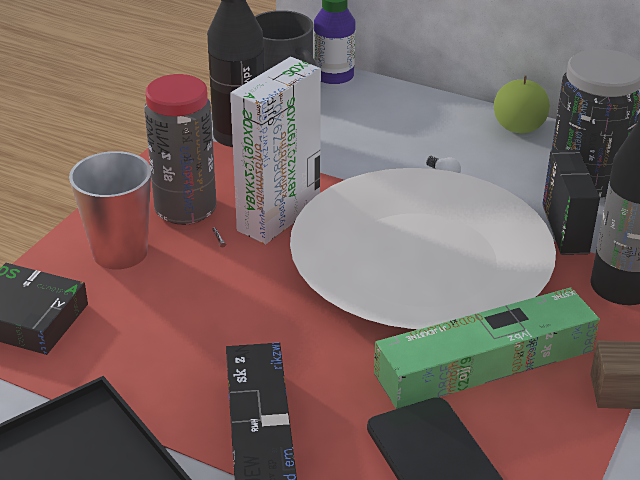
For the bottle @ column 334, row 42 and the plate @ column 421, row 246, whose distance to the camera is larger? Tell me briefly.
The bottle is further away.
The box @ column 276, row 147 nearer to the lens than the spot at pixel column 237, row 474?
No.
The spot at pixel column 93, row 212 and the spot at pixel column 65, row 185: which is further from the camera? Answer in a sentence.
The spot at pixel column 65, row 185 is the farther one.
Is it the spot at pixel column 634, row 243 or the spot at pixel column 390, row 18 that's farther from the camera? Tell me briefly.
I think the spot at pixel column 390, row 18.
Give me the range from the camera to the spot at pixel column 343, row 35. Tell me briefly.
That's 137.1 cm.
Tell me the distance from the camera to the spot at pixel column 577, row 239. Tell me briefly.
Maybe 112.8 cm.
